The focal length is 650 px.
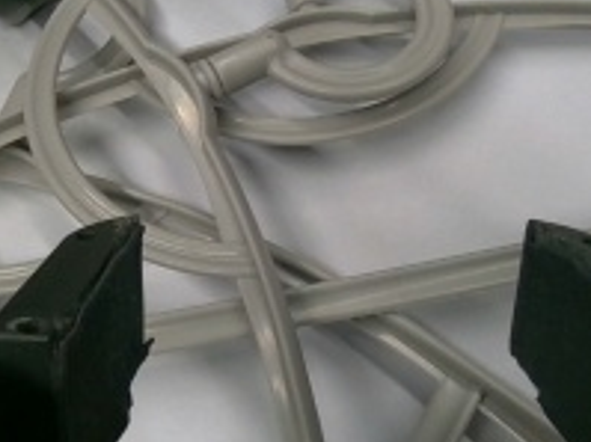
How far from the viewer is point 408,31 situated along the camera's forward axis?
22.1cm

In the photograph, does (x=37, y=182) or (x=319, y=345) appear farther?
(x=37, y=182)

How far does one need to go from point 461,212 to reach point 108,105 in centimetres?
12.5

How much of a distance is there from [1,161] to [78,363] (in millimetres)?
161

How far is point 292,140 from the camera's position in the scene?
0.679ft

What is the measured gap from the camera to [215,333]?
0.180 meters

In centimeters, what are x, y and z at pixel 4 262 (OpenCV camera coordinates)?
(-9.3, 1.3, 20.1)

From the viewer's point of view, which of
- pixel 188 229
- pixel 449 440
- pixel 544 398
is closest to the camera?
pixel 544 398

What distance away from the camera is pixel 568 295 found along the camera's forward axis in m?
0.089

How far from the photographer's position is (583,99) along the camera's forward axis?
21.3cm

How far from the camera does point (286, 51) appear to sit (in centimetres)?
21.4

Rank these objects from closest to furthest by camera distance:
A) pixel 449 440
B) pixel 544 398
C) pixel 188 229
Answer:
pixel 544 398, pixel 449 440, pixel 188 229

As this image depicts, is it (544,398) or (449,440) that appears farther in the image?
(449,440)

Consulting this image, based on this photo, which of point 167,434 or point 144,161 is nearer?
point 167,434

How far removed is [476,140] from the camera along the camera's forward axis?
20.9 centimetres

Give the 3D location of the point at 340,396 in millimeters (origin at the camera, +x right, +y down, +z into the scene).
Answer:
(12, 48, 177)

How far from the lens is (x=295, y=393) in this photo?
16.4 cm

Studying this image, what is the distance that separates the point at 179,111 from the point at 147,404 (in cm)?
8.8

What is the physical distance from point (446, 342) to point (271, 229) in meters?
0.061

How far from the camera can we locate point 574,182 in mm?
201

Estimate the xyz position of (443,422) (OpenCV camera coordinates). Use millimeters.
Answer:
(38, 52, 168)

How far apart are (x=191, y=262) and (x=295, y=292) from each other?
0.098 feet

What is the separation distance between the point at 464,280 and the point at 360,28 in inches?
3.74
